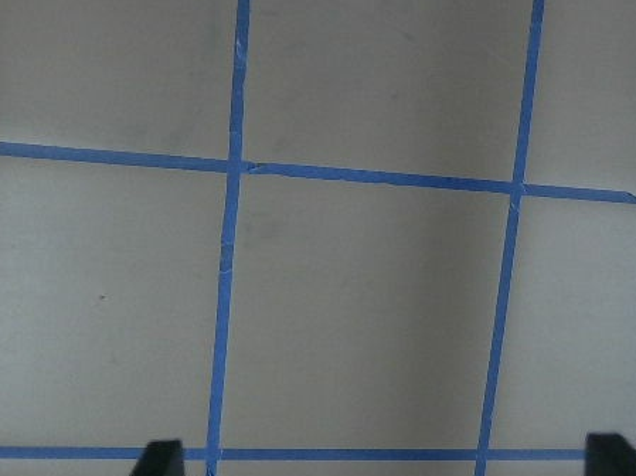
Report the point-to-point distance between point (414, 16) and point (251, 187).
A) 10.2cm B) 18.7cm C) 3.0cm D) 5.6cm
B)
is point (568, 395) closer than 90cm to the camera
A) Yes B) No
A)
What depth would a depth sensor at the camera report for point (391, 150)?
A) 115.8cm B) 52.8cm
B)
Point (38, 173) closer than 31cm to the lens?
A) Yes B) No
B)
